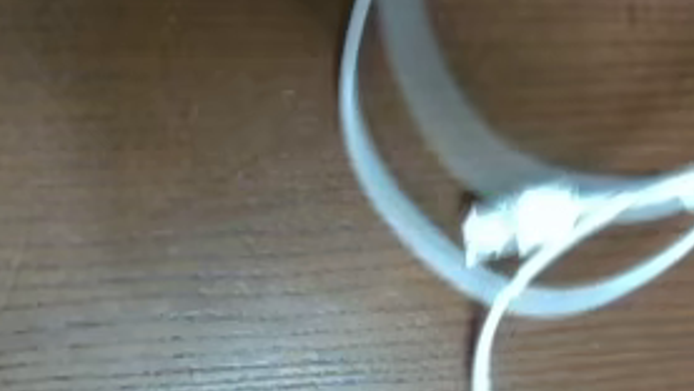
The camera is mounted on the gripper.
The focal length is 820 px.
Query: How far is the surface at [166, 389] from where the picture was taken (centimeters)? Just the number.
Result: 18.1
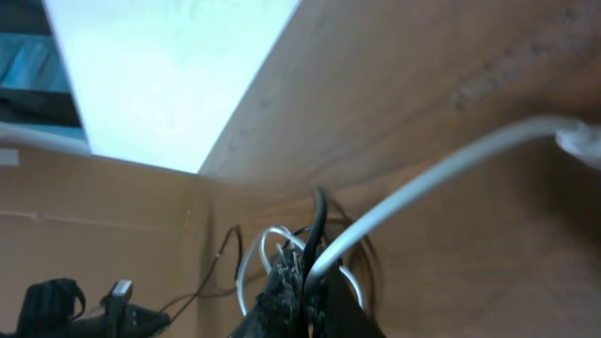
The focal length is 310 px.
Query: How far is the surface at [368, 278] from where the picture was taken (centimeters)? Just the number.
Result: 20.1
